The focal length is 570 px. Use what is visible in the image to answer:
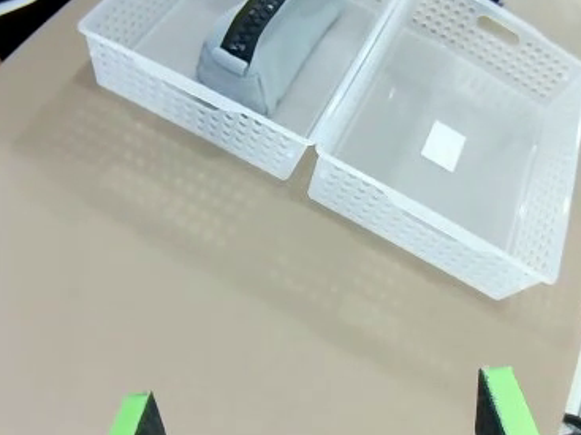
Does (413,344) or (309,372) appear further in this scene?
(413,344)

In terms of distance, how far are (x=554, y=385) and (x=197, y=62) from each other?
1.446ft

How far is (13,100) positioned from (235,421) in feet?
1.098

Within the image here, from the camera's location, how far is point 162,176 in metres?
0.464

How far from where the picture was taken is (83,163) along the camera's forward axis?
17.81 inches

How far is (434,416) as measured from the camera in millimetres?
421

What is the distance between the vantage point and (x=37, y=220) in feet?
1.381

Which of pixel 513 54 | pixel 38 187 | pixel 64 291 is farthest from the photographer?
pixel 513 54

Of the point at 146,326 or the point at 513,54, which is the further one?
the point at 513,54

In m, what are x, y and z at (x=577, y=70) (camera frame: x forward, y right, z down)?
(0.558, 0.312, -0.161)

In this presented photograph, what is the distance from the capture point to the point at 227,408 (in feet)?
1.281

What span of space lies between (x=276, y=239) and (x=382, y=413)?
161 mm

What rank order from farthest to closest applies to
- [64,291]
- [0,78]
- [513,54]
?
[513,54] → [0,78] → [64,291]

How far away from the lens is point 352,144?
1.703 ft

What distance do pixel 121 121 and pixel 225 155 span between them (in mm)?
97

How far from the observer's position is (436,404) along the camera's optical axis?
42.7cm

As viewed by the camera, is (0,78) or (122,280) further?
(0,78)

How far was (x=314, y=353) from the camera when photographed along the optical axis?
424 millimetres

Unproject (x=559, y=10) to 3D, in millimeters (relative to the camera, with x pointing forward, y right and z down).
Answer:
(728, 388, -298)

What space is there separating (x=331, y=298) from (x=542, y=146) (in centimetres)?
30.0

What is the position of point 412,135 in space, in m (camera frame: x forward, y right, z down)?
(0.543, 0.118, -0.079)

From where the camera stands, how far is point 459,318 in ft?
1.530

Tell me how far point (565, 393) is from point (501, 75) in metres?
0.352
